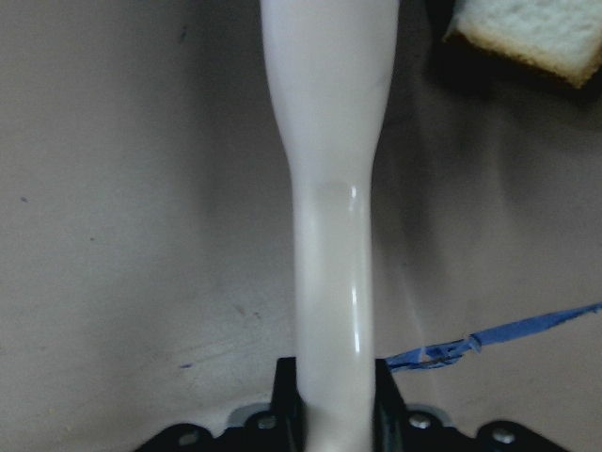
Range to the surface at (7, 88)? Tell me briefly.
Close to 18.8cm.
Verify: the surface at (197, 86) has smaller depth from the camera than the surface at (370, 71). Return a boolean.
false
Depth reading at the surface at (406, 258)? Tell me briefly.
20.9cm, roughly.
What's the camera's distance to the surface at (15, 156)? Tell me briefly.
It's 19.7cm away.
